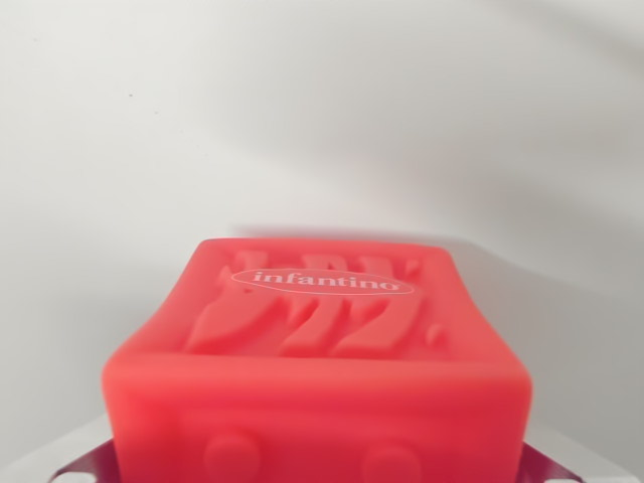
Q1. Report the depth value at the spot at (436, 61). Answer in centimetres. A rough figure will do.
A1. roughly 12 centimetres

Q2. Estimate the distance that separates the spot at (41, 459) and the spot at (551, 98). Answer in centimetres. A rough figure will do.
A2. roughly 12 centimetres

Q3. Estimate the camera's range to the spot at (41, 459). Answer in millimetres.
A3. roughly 80 millimetres

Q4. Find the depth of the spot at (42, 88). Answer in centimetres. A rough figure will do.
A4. roughly 12 centimetres

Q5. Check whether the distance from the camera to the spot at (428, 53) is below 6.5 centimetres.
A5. no

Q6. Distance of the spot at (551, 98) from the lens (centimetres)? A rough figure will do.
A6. roughly 12 centimetres

